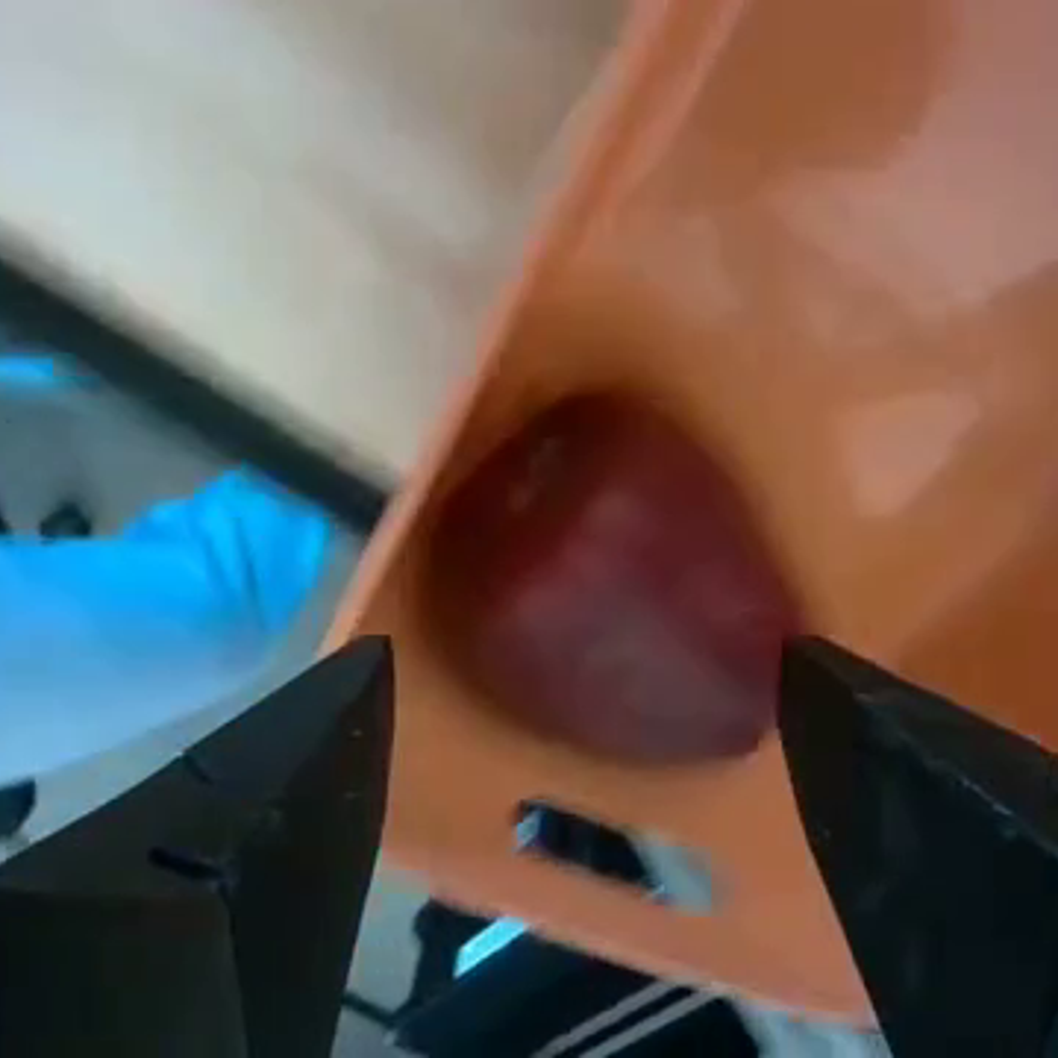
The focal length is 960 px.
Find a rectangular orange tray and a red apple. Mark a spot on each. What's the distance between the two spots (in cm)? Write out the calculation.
Rectangular orange tray: at (965, 324), depth ≈ 18.3 cm
Red apple: at (615, 583), depth ≈ 16.6 cm
Difference across the image ≈ 8.5 cm
Depth difference = 18.3 − 16.6 = 1.7 cm
Total distance = √(difference across the image² + depth difference²) = √(8.5² + 1.7²) = 8.7 cm
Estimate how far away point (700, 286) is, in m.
0.18
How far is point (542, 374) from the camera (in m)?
0.19
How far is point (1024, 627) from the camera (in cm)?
20.2
